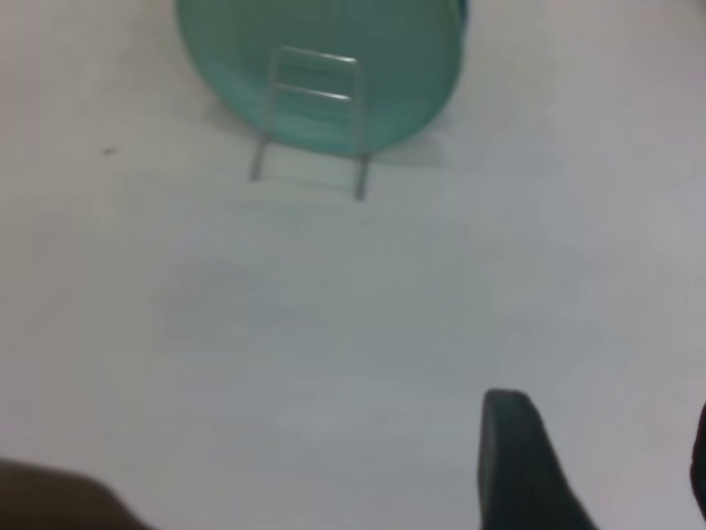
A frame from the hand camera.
What's the distance from my viewpoint to the plate rack at (314, 92)? Give it in centimetres. Reply in plain English.
=> It's roughly 51.5 cm from the lens.
Point (114, 208): more than 100 cm from the lens or not? Return a boolean.
=> False
Is point (121, 66) nearer to the camera than point (622, 407), or the other way round? Reply in plain English.
=> That's point (622, 407).
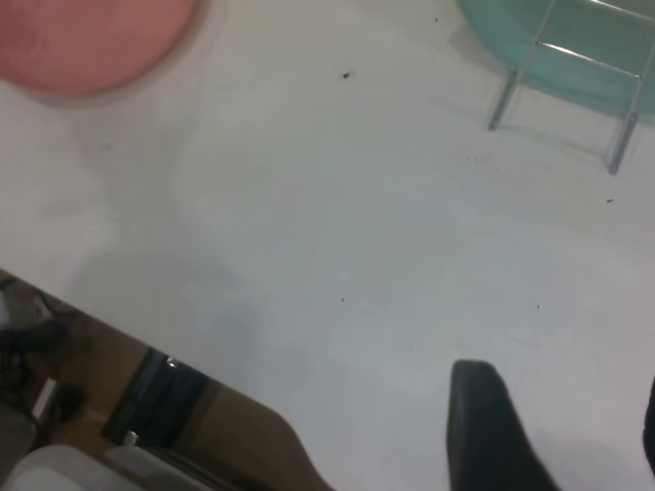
What's the distance from my viewpoint to the green plate at (511, 20)? Give it in centimetres. Reply in plain English.
=> It's roughly 42.0 cm from the lens.
Point (208, 50): more than 66 cm from the lens or not? Return a boolean.
=> False
Is point (372, 405) nearer to the camera than point (89, 165), or the other way round? Reply in plain English.
=> That's point (372, 405).
